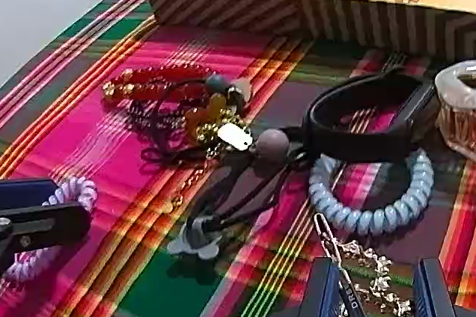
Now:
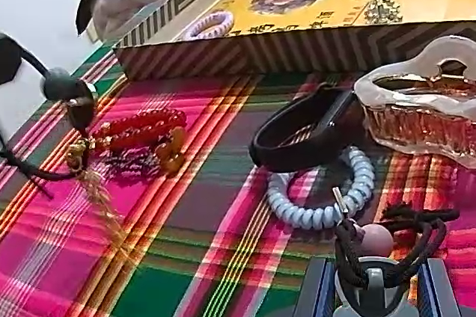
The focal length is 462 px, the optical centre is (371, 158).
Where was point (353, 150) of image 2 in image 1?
[416, 150]
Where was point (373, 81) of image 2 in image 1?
[457, 77]
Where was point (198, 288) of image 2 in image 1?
[230, 292]
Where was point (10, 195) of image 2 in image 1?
[11, 136]
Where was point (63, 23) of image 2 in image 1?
out of view
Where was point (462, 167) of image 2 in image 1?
out of view
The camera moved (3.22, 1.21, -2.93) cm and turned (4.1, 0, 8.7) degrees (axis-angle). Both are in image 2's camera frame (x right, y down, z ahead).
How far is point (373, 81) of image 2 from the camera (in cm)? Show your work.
Match in image 1: (457, 77)
Lens distortion: small
Without the rotation = (457, 77) rotated by (-4.1, 0, -8.7) degrees = (445, 99)
Disparity in x = 445 - 373 = 72 px
Pixels from centre = 445 - 371 = 74 px
Depth = (focal length × move right - pixels from centre × move ahead) / disparity = (462 × 3.22 - 74 × (-2.93)) / 72 = (1487.64 - (-216.82)) / 72 = 1704.46 / 72 = 23.7 cm
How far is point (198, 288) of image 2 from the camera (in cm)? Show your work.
Match in image 1: (230, 292)
Lens distortion: too large to triangulate
Estimated depth ≈ 18.9 cm
